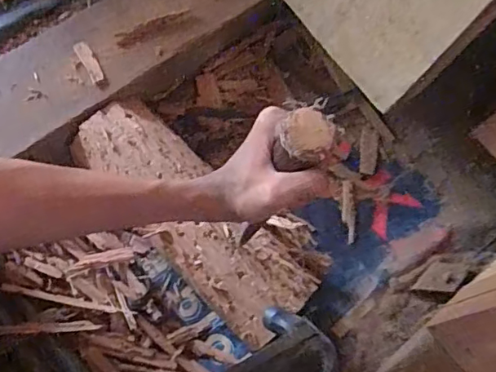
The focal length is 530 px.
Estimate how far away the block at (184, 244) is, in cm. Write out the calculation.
Endpoints: (99, 110), (299, 310)
True size ~ 31.9 cm
Size in the image = sqrt((299 - 99)**2 + (310 - 110)**2) = 283 px
Depth = focal length * true size / size in the image = 530 * 31.9 / 283 = 59.7 cm
